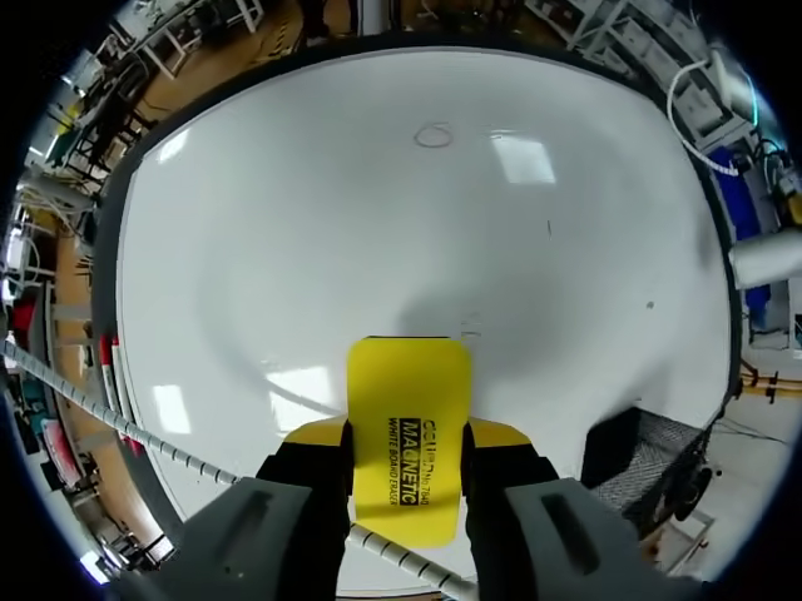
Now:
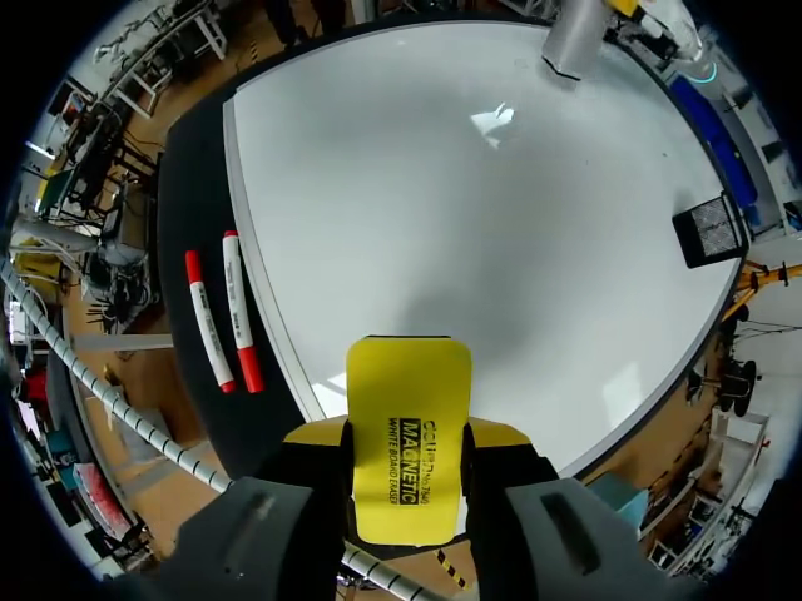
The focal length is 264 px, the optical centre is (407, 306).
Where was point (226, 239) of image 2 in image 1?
[113, 348]
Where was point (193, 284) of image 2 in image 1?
[104, 366]
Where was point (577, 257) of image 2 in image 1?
hidden
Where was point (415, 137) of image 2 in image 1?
[209, 300]
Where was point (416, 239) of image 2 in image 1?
[198, 414]
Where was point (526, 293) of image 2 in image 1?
hidden
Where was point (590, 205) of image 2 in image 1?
hidden
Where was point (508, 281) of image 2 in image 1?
hidden
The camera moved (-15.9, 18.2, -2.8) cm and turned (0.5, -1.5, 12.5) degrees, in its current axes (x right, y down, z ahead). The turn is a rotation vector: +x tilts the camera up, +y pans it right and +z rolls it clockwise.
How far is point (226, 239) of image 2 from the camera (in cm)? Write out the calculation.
Same point in image 1: (113, 348)
Lens distortion: too large to triangulate
Estimated depth ~ 18.9 cm
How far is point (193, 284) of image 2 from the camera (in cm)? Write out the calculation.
Same point in image 1: (104, 366)
Lens distortion: too large to triangulate
Estimated depth ~ 18.8 cm
